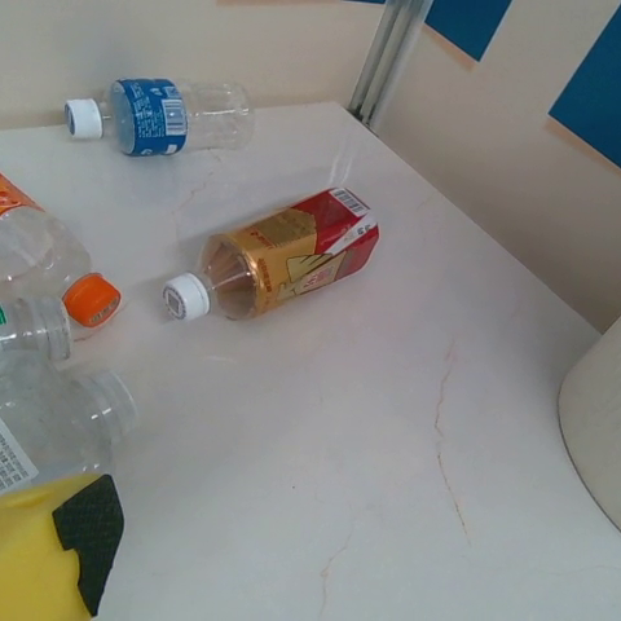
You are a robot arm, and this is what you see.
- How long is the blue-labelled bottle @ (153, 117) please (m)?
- Best guess, 0.162 m.
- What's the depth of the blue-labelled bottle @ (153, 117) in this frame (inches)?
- About 17.1 in.
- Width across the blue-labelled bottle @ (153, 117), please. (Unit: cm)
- roughly 6.2 cm
